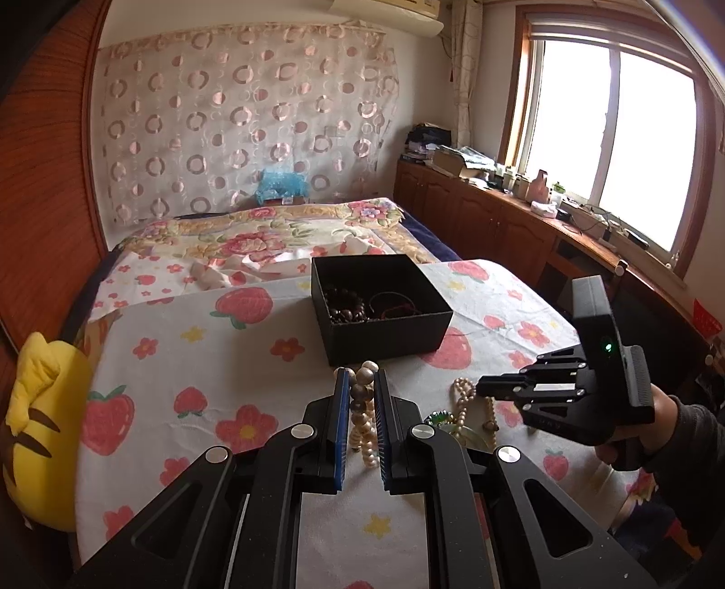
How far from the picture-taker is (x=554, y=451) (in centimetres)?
20.4

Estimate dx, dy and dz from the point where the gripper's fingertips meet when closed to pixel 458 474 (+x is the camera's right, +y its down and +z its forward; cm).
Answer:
(2.3, 0.5, -7.6)

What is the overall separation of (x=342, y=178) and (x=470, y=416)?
2.124 meters

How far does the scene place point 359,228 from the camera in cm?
128.7

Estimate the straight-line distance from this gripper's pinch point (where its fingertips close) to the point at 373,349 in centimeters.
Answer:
14.3

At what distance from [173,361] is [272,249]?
2.830ft

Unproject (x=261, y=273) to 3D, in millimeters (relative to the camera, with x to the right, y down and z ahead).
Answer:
(-322, -111, 846)

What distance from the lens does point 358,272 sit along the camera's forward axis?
0.355 metres

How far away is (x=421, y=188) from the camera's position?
1.964 meters

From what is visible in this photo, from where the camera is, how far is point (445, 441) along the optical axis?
0.069 meters

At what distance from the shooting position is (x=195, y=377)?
23.6 cm

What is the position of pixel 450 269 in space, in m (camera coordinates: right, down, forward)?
(0.155, -0.067, 0.469)

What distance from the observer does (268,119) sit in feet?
5.075

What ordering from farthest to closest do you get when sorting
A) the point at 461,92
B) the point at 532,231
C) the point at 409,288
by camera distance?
the point at 461,92 > the point at 532,231 > the point at 409,288

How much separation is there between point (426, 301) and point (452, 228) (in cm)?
163.3

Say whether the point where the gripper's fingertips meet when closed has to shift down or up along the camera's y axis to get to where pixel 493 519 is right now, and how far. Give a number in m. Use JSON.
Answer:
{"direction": "down", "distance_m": 0.017}

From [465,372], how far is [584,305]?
16.4cm

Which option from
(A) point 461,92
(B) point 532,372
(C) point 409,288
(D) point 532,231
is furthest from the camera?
(A) point 461,92

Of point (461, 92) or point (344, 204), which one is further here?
point (461, 92)

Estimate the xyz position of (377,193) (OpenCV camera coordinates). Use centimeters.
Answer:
(12.8, -96.9, 222.1)

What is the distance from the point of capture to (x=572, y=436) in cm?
14.7

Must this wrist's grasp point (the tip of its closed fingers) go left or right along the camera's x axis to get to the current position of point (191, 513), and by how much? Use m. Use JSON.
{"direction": "left", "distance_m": 0.037}

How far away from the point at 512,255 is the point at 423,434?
5.178 feet

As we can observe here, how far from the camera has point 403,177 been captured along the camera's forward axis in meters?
2.134

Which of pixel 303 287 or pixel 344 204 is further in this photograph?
pixel 344 204

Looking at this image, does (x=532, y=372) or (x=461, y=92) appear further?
(x=461, y=92)

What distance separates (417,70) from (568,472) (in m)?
2.570
